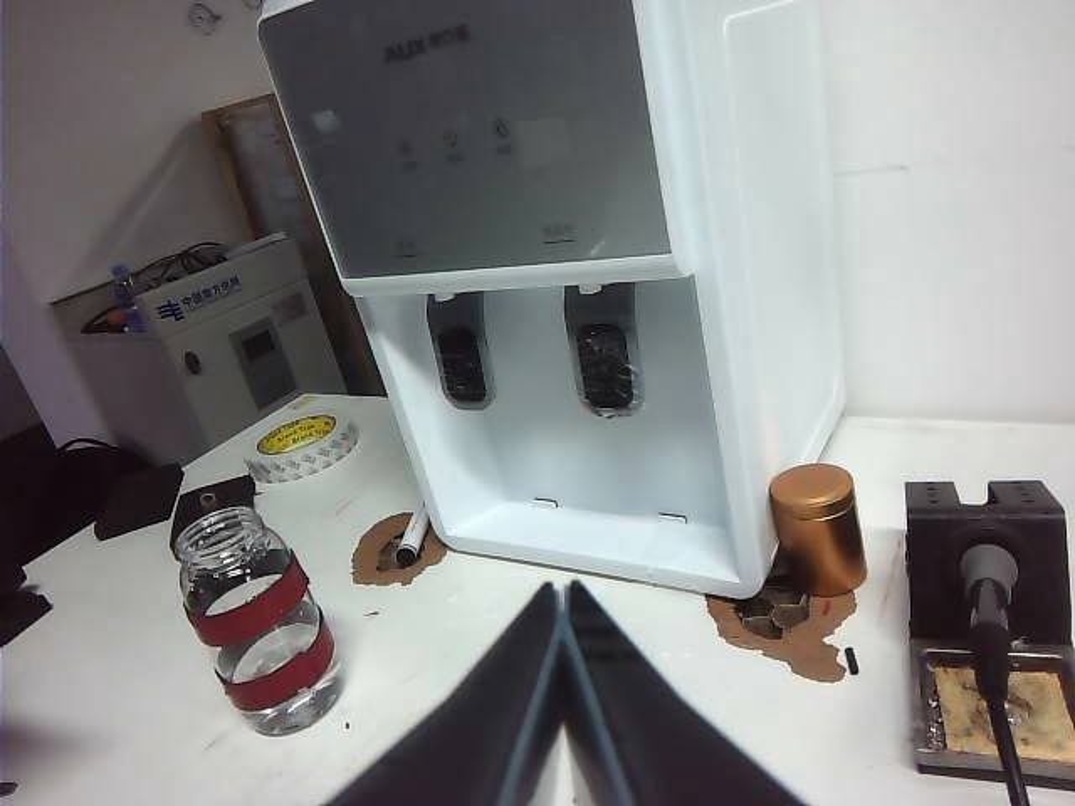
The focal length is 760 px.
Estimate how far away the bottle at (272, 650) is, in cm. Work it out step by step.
True size ≈ 13.8 cm
Edge pixels: (205, 514), (310, 725)
Size in the image = sqrt((310 - 205)^2 + (725 - 514)^2) = 236 px
Depth = focal length * true size / size in the image = 760 * 13.8 / 236 = 44.4 cm
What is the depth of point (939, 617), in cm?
38.7
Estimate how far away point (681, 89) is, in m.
0.34
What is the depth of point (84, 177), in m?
1.71
